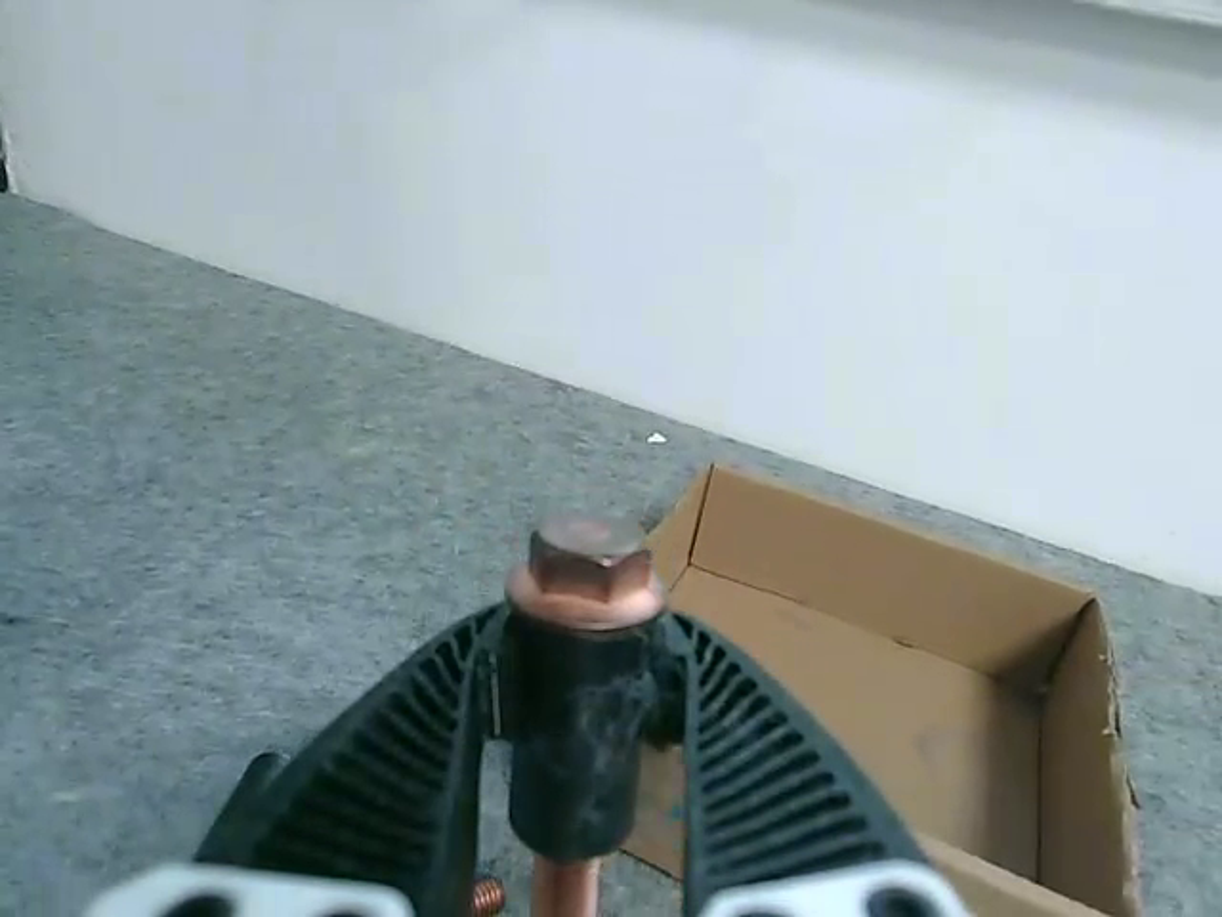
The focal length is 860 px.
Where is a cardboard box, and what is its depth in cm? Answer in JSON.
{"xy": [957, 667], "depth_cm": 34.2}
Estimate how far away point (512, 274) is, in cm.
51.8
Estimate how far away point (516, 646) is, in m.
0.111
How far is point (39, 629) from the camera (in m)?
0.286
